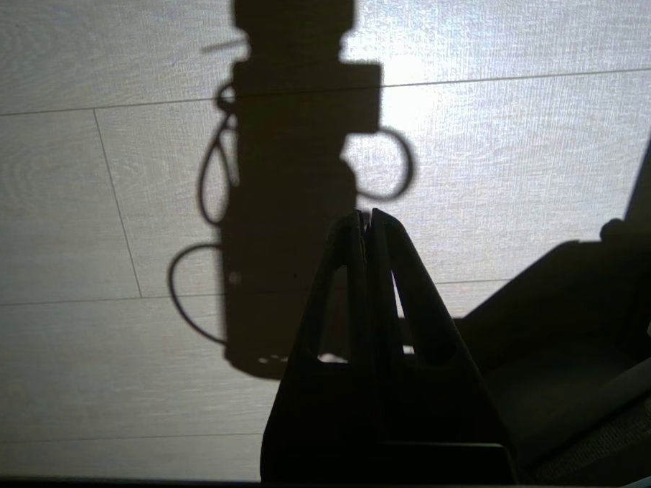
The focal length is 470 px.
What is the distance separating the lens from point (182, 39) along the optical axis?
0.392 metres

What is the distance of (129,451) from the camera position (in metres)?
0.587

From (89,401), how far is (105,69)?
38.2cm

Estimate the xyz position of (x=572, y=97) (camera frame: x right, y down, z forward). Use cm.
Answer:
(21.3, -12.6, 40.4)

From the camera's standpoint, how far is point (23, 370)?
54.2 centimetres

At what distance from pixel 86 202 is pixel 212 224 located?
0.124 m

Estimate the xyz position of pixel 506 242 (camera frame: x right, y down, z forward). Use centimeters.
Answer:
(17.6, -0.1, 45.8)

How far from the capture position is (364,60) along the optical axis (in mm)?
396

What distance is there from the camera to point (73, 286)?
0.490m

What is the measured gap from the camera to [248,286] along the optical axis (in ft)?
1.584

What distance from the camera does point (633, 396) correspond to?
300 mm

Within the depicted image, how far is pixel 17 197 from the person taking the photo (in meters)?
0.453

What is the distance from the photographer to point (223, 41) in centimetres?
39.2

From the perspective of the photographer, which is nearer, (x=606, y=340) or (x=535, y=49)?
(x=535, y=49)

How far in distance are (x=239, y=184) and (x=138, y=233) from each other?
4.55 inches

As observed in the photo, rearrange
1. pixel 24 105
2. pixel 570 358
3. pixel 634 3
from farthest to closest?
pixel 570 358 > pixel 24 105 > pixel 634 3

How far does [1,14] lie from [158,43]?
0.132 m

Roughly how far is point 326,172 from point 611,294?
0.315m

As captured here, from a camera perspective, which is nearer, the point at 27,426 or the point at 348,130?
the point at 348,130

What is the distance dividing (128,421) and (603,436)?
0.504 meters

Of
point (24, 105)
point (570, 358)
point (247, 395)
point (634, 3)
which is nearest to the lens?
point (634, 3)

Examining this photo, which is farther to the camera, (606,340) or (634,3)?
(606,340)

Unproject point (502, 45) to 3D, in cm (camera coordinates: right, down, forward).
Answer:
(14.7, -16.5, 38.8)
